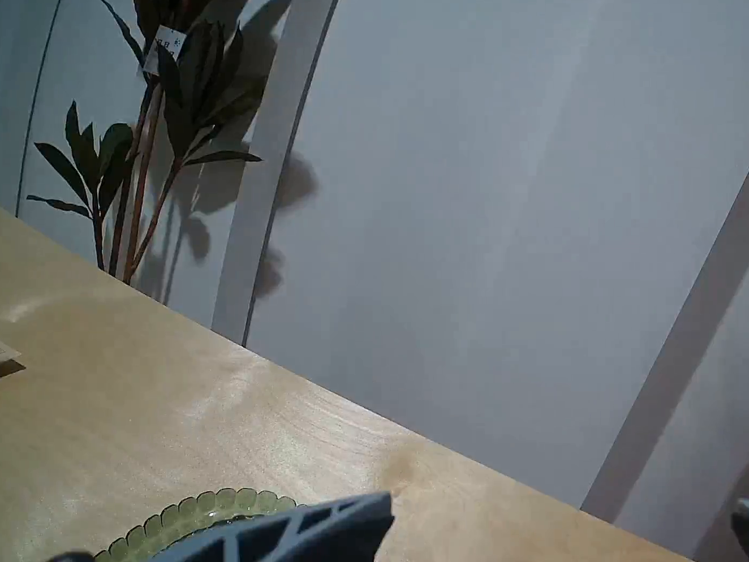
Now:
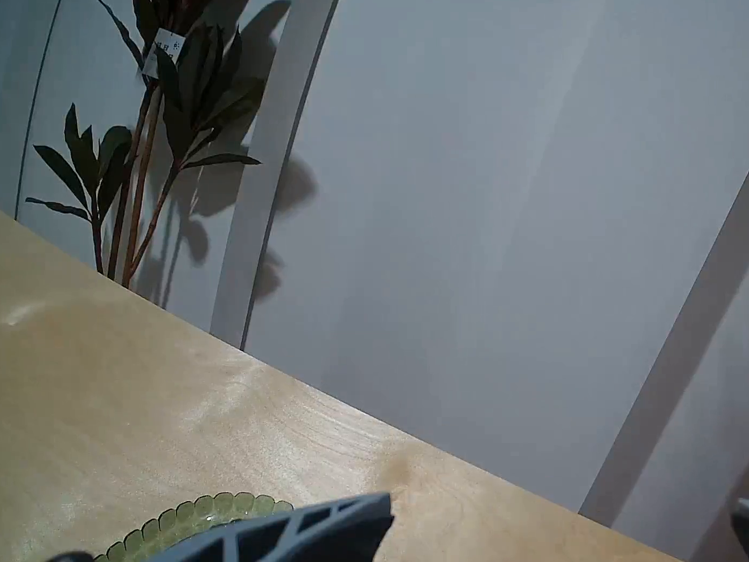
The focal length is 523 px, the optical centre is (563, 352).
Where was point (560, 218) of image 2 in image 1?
[562, 215]
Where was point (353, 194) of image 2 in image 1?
[354, 191]
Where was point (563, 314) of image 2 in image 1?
[564, 311]
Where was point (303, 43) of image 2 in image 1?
[304, 40]
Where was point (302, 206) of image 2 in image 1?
[303, 203]
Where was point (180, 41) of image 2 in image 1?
[180, 38]
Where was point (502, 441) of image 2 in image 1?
[503, 438]
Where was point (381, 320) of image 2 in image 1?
[382, 318]
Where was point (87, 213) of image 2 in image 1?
[88, 210]
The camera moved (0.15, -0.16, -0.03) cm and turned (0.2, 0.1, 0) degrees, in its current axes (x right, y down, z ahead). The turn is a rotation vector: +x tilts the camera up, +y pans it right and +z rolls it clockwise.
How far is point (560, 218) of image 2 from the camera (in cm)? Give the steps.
Match in image 1: (562, 215)
Lens distortion: small
With the camera's turn undone = (562, 215) rotated by (-0.2, -0.1, 0) degrees = (561, 217)
Disparity in x = 561 - 560 = 1 px, too small to triangulate
Depth by eye ≈ 141.1 cm
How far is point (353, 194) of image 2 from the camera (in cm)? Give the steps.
Match in image 1: (354, 191)
Lens distortion: small
With the camera's turn undone = (354, 191) rotated by (-0.2, -0.1, 0) degrees = (353, 193)
Disparity in y = 193 - 194 = -1 px, too small to triangulate
Depth by eye ≈ 160.8 cm
